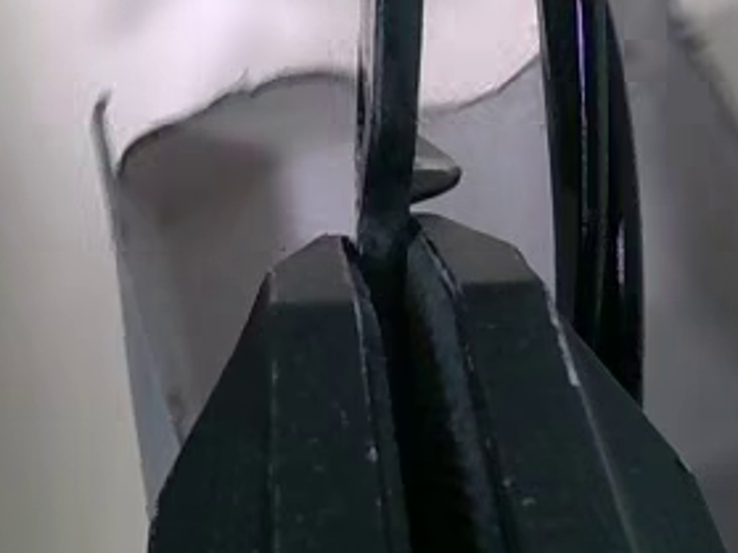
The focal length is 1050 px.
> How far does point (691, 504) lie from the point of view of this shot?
Roughly 6.5 cm from the viewpoint.
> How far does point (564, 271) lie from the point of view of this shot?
Roughly 10.5 cm from the viewpoint.
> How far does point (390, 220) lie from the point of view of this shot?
Roughly 9.0 cm from the viewpoint.
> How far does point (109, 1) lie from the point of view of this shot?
Roughly 25.8 cm from the viewpoint.
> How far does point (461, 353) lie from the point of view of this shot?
Roughly 7.2 cm from the viewpoint.
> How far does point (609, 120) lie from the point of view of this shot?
Roughly 9.6 cm from the viewpoint.
